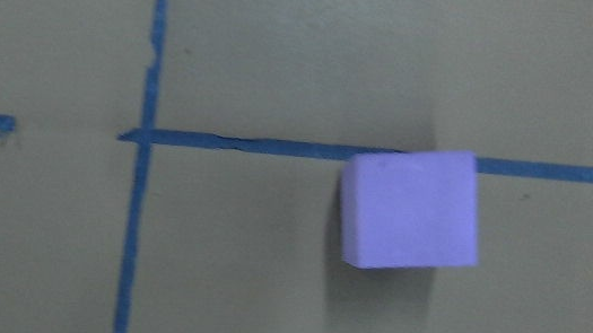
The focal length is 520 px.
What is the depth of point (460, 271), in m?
0.328
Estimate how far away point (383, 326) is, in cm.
33.1
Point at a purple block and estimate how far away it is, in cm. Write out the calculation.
Pixel: (408, 203)
Edges: (343, 211), (476, 208)
Size in pixels = sqrt((476 - 343)^2 + (211 - 208)^2) = 133 px
True size: about 6.9 cm
Depth = focal length * true size / size in pixels = 520 * 6.9 / 133 = 27.0 cm
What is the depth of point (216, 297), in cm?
33.7
